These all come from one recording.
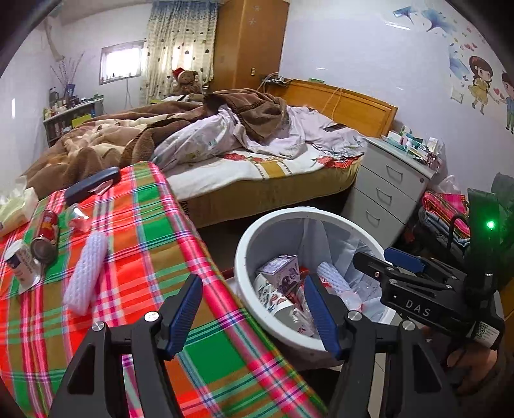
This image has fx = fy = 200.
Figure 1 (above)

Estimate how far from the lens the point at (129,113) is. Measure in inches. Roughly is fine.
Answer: About 43 inches
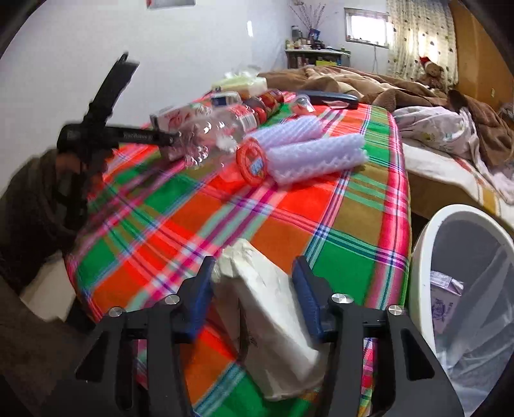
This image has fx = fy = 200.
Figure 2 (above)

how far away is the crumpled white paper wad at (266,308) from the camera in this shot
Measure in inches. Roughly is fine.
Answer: About 3 inches
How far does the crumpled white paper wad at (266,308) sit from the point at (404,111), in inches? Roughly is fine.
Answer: About 27 inches
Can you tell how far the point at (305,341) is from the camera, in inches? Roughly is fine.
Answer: About 3 inches
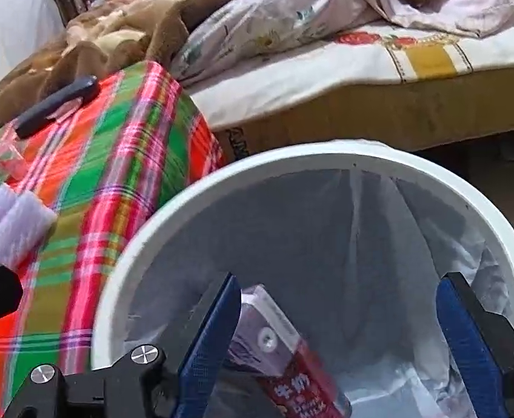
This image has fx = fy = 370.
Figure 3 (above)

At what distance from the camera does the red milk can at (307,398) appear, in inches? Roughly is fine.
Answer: About 9 inches
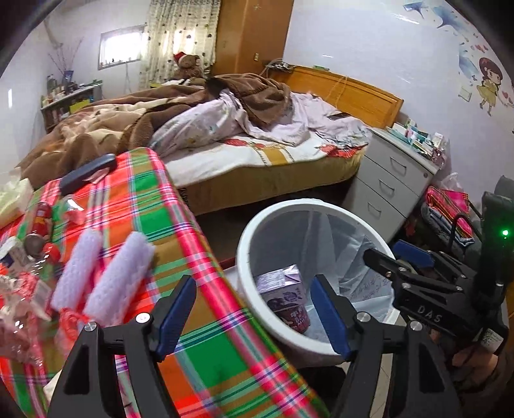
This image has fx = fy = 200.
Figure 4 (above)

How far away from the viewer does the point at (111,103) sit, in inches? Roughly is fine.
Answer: About 38 inches
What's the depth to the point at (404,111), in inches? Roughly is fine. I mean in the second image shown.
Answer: About 17 inches
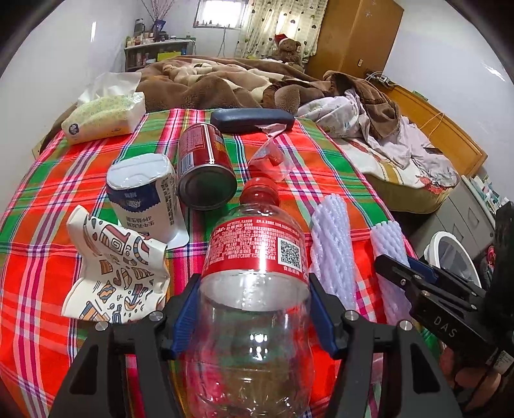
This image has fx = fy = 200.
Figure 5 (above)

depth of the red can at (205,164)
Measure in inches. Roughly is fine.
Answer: About 6 inches
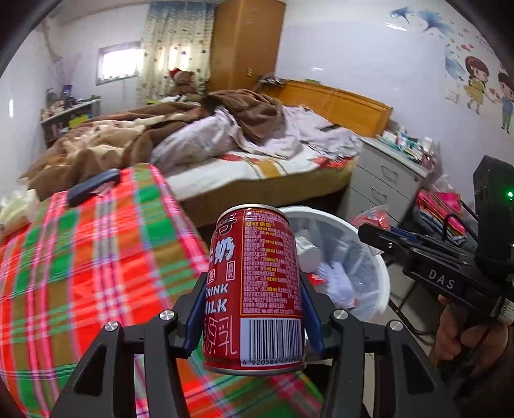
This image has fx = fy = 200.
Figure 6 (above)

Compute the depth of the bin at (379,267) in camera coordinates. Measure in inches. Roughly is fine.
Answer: About 11 inches
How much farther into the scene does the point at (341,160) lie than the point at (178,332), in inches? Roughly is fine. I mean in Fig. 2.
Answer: About 5 inches
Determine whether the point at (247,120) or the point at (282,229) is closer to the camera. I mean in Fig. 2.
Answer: The point at (282,229)
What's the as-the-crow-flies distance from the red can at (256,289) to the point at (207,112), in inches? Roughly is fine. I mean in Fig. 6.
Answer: About 39 inches
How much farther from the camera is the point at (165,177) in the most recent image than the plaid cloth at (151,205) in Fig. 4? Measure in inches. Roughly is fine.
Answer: 13 inches
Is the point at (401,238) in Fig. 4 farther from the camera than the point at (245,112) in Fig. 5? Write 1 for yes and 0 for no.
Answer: 1
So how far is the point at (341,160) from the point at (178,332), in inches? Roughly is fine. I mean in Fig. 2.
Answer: About 8 inches
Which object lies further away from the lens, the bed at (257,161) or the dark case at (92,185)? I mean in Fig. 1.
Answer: The bed
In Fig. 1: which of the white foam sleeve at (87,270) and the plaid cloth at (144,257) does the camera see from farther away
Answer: The plaid cloth
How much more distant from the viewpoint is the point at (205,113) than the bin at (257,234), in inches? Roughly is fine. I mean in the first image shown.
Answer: About 21 inches
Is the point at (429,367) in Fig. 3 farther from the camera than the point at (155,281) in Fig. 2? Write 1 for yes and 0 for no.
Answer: 1
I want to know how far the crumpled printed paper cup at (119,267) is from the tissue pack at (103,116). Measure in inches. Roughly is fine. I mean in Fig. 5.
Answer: About 10 inches
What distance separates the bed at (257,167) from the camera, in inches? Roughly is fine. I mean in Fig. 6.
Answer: About 30 inches
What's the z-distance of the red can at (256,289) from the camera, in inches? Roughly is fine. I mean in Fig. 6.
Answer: About 3 inches
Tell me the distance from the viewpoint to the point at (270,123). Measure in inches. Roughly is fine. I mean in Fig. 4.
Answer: About 34 inches
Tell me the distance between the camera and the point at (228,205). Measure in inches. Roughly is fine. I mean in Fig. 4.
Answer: About 27 inches
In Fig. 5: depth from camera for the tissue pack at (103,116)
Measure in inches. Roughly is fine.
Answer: About 8 inches
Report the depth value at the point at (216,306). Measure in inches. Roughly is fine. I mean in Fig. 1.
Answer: About 8 inches
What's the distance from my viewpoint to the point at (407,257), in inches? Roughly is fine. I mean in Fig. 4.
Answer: About 7 inches
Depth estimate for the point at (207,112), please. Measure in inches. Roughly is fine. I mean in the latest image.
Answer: About 33 inches
